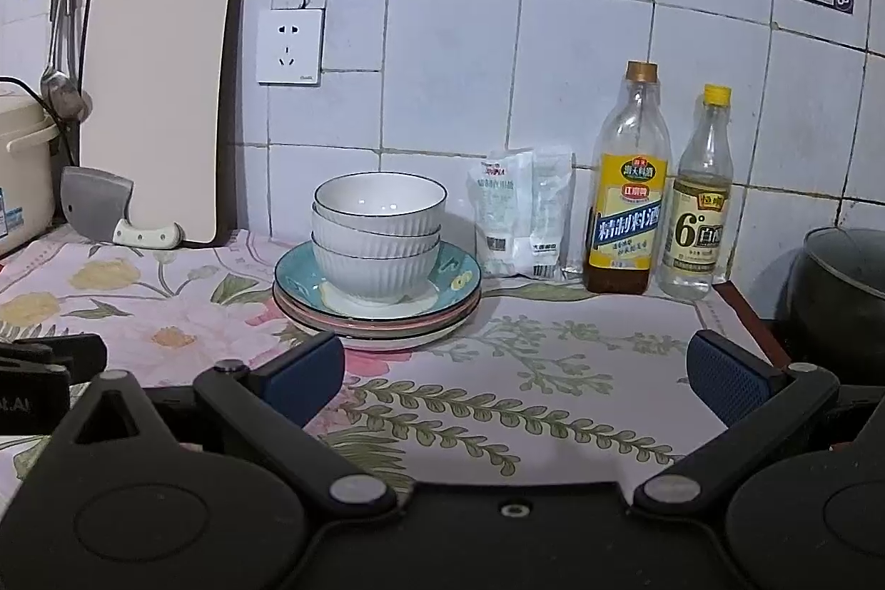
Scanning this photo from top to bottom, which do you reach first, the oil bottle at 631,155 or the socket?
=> the socket
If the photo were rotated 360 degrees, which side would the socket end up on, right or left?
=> left
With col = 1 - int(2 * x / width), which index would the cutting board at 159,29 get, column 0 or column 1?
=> column 1
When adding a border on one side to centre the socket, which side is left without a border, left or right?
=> right
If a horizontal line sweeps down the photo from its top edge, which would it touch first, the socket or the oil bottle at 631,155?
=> the socket
